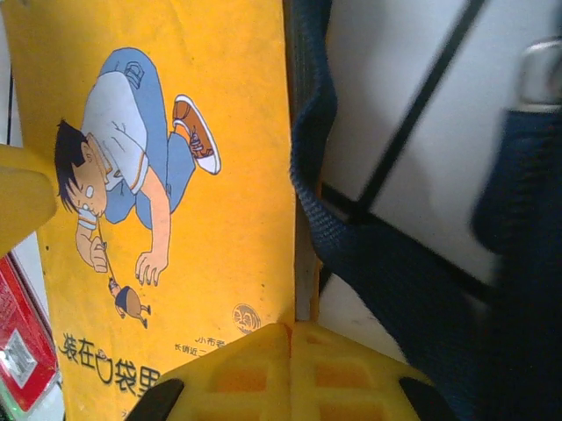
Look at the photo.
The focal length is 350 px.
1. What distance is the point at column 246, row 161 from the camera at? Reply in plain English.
Approximately 8.7 cm.
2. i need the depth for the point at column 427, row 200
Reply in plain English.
7.8 cm.
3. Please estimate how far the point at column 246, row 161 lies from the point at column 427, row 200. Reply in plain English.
It's about 4.4 cm.
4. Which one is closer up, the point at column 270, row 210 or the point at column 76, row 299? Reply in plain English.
Looks like the point at column 270, row 210.
